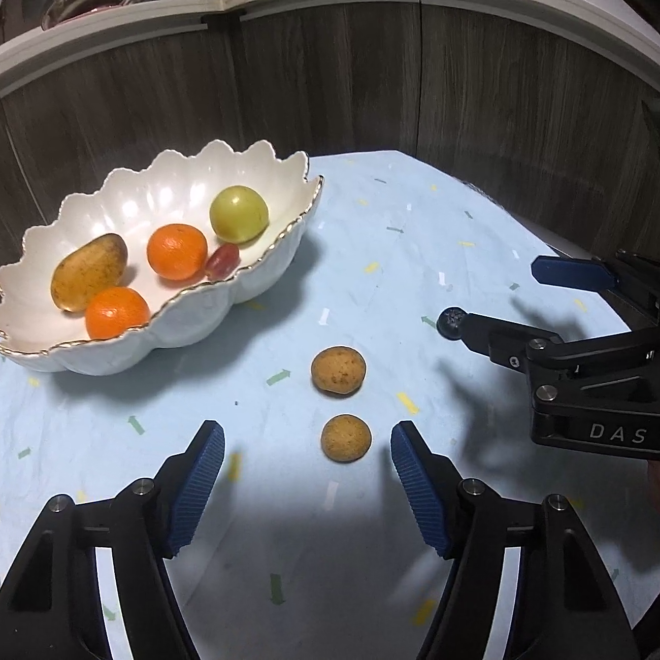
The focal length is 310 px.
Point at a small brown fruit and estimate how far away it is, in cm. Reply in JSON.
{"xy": [346, 437], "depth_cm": 13.3}
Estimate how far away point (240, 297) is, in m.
0.166
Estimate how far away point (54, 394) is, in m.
0.171
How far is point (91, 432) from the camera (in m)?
0.155
